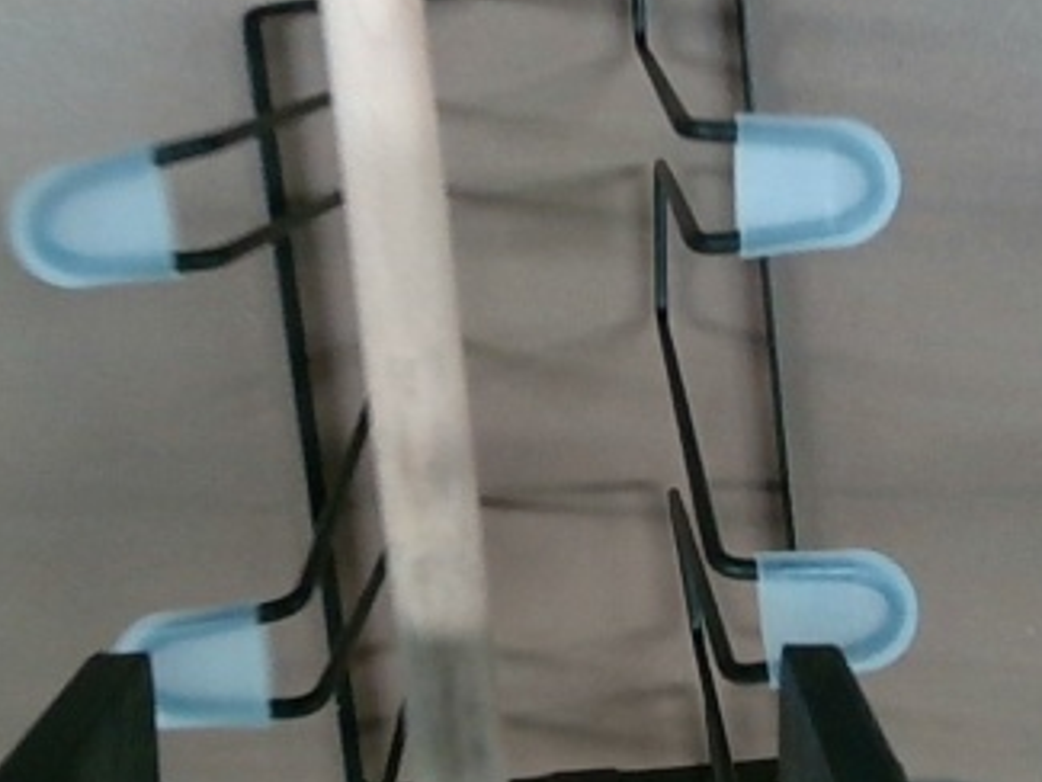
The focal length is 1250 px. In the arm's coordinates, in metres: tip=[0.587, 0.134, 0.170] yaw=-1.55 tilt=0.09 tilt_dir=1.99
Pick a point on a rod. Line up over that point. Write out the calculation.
Rod: at (415, 434)
Going straight down, the gripper lands at: (474, 676)
Gap right in the image: about -0.006 m
Gap up in the image: about 0.033 m
Image right, in the arm's axes = (cos(yaw), sin(yaw)) = (cos(-1.55), sin(-1.55)) = (0.021, -1.000)
Image up, in the arm's axes = (-sin(yaw), cos(yaw)) = (1.000, 0.021)
Move = gap right * image right + gap up * image up = -0.006 * (0.021, -1.000) + 0.033 * (1.000, 0.021) = (0.033, 0.007) m
Goal = tip + move = (0.587, 0.134) + (0.033, 0.007) = (0.620, 0.141) m
Distance to move = sqrt(0.033^2 + 0.007^2) = 0.034 m
Lined up before the move (within 0.02 m)? 0.034 >= 0.02, so no
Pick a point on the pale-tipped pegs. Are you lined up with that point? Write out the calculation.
Pale-tipped pegs: at (787, 184)
Going straight down, the gripper lands at: (474, 676)
Gap right in the image: about 0.045 m
Gap up in the image: about 0.063 m
Image right, in the arm's axes = (cos(yaw), sin(yaw)) = (cos(-1.55), sin(-1.55)) = (0.021, -1.000)
Image up, in the arm's axes = (-sin(yaw), cos(yaw)) = (1.000, 0.021)
Move = gap right * image right + gap up * image up = 0.045 * (0.021, -1.000) + 0.063 * (1.000, 0.021) = (0.064, -0.044) m
Goal = tip + move = (0.587, 0.134) + (0.064, -0.044) = (0.651, 0.090) m
Distance to move = sqrt(0.064^2 + (-0.044)^2) = 0.078 m
Lined up (within 0.02 m)? 0.078 >= 0.02, so no
